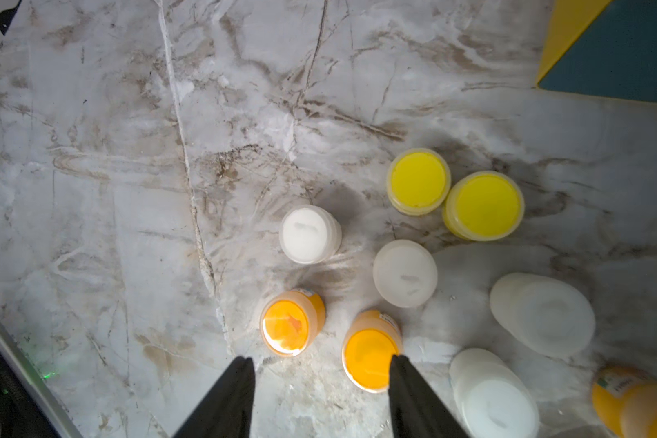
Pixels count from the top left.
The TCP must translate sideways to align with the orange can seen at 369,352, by 1 in right.
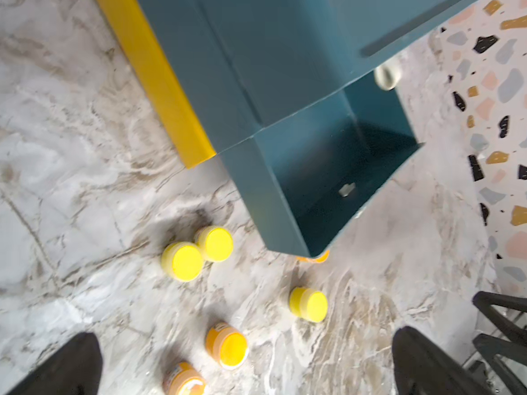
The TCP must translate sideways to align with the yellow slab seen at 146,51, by 3 in left.
